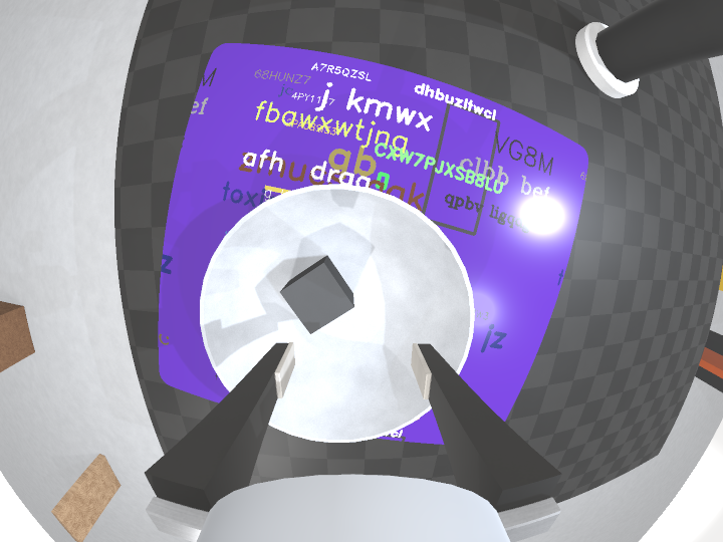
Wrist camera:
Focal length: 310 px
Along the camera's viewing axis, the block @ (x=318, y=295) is 202 millimeters out.
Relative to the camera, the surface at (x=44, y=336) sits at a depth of 928 millimeters.
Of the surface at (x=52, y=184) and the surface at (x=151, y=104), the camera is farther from the surface at (x=52, y=184).
